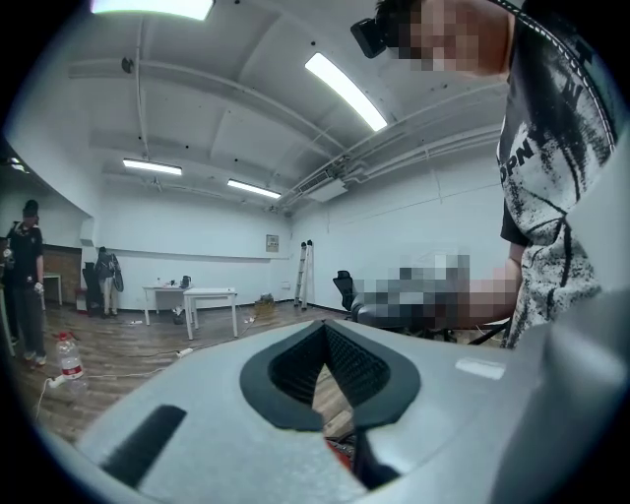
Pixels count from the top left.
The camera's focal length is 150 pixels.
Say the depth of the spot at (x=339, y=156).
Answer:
~255 cm.
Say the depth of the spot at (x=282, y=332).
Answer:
~9 cm.
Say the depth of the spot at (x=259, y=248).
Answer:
~469 cm.
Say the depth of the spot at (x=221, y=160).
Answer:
~272 cm.
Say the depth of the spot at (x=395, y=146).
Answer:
~225 cm.
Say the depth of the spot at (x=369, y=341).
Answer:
~7 cm.
